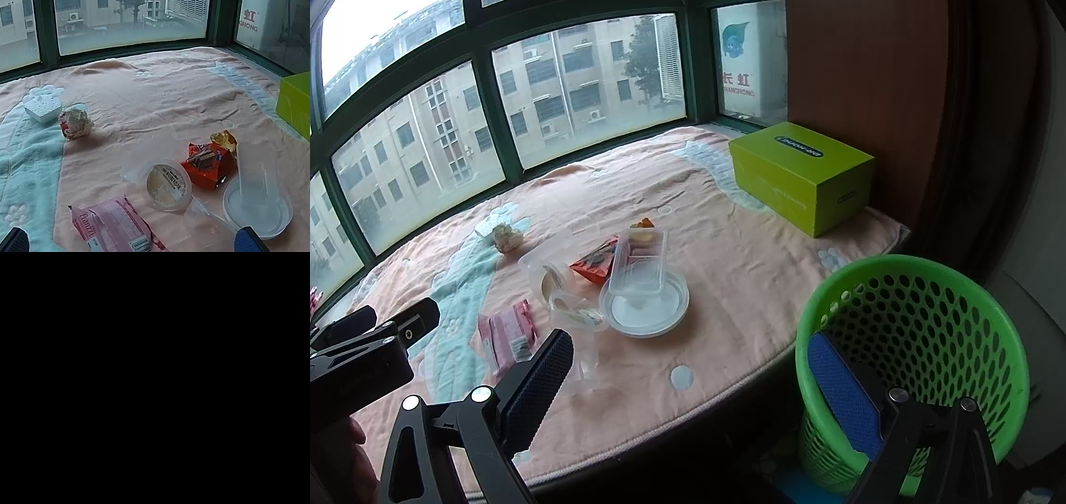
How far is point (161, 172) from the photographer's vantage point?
0.320 metres

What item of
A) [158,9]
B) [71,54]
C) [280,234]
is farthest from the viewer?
[158,9]

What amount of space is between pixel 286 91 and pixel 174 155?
29.2 centimetres

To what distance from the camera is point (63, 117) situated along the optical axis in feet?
1.304

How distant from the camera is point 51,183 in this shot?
334mm

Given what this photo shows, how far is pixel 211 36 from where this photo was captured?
927 millimetres

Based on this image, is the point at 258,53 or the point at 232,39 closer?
the point at 258,53

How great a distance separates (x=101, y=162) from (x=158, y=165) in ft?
0.348

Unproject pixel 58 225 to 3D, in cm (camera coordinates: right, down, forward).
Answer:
(-11.7, 12.1, 27.9)

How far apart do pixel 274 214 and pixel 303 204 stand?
75mm

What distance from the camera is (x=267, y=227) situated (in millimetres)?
274

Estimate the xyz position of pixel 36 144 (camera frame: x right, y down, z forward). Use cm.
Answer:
(-19.9, 2.8, 39.3)

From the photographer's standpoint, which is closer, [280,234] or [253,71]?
[280,234]

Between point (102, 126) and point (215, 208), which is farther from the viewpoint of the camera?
point (102, 126)

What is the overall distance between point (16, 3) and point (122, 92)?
0.397 meters

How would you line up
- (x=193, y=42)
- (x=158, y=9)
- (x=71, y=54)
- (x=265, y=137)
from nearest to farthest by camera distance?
1. (x=265, y=137)
2. (x=71, y=54)
3. (x=158, y=9)
4. (x=193, y=42)

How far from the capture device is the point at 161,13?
2.643ft

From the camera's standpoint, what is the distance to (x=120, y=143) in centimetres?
41.6

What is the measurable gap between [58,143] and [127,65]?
35.8 centimetres

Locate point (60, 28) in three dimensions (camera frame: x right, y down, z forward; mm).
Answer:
(-264, -289, 662)

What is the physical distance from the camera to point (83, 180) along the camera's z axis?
34.5cm

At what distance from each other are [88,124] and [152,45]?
20.58 inches

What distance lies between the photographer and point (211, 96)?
1.850ft
